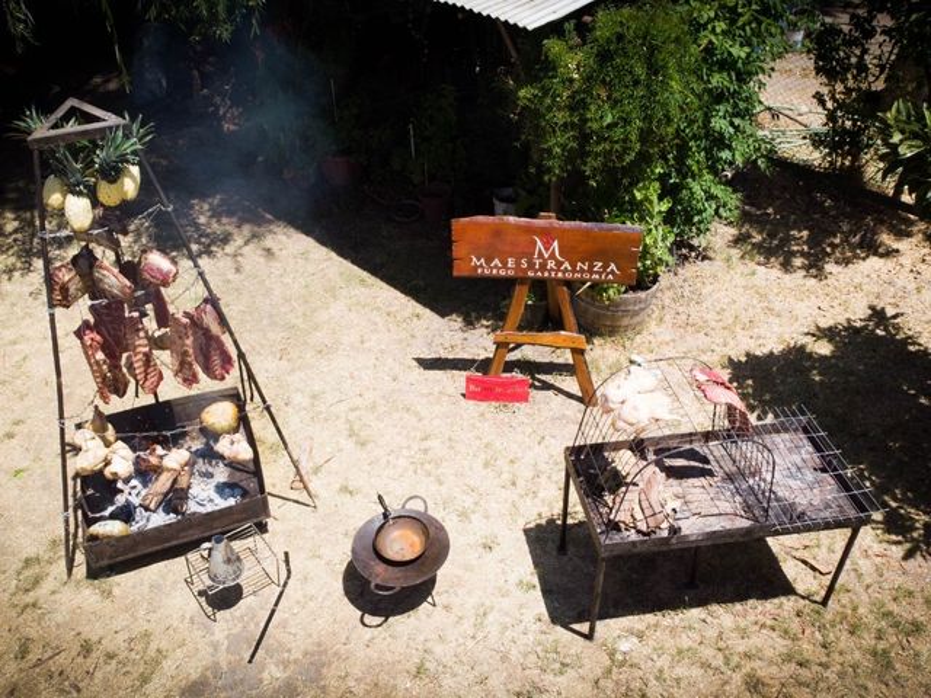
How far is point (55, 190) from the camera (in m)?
4.984
